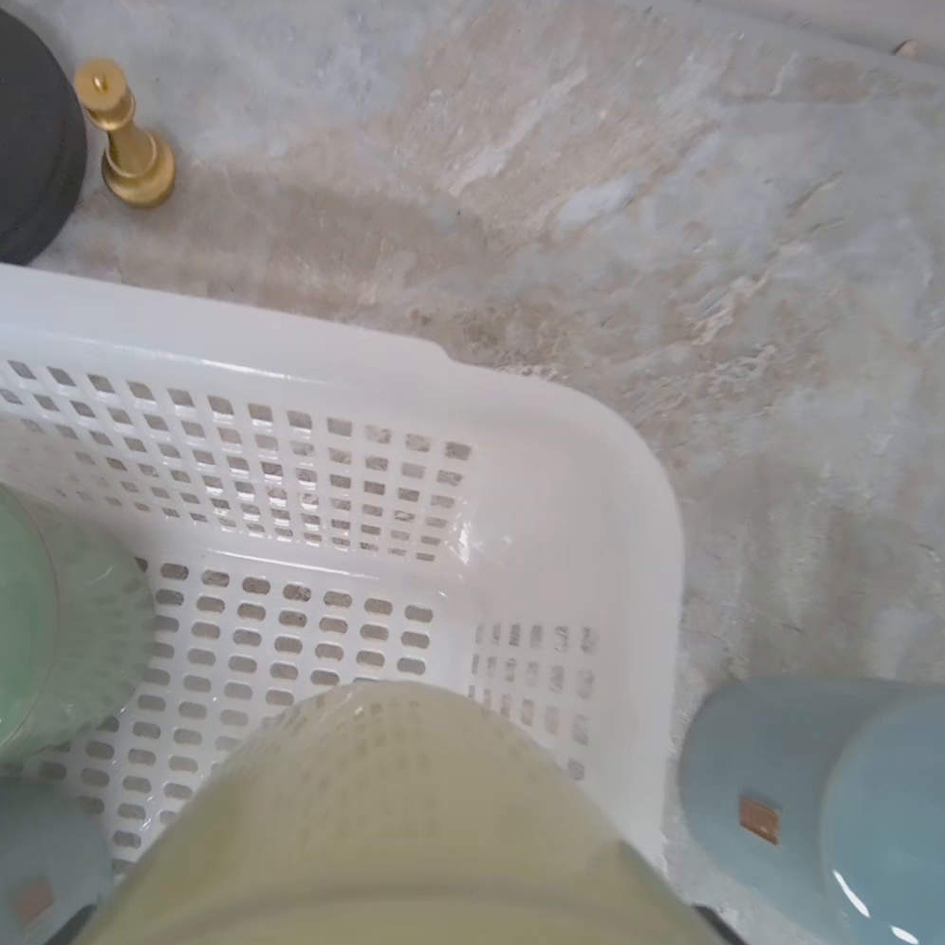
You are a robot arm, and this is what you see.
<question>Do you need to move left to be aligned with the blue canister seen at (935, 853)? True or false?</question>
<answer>False.</answer>
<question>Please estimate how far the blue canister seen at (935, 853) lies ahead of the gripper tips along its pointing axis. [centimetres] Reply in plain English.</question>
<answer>Measured along the approach axis, the fingertips are short of the blue canister seen at (935, 853) by 5.1 cm.</answer>
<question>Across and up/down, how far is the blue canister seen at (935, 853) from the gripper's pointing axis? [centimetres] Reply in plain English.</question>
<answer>The alignment correction needed for the blue canister seen at (935, 853) in the end effector's frame is 13.5 cm right and 4.4 cm down.</answer>
